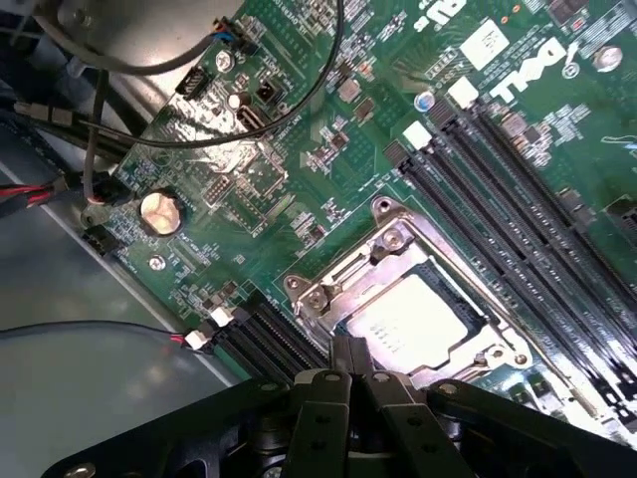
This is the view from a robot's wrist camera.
distance from the cpu seen at (417, 321) to pixel (40, 69) is roughly 8 inches
Pixel (421, 260) lies at a distance from pixel (612, 140) of about 3 inches.
Seen from the camera, the cpu seen at (417, 321) lies at a depth of 7 inches.
The green board seen at (298, 148) is at a depth of 7 inches.
Pixel (40, 69) sits 7 inches from the camera.
Seen from the camera, of pixel (165, 240) and pixel (19, 267) the further one is pixel (165, 240).
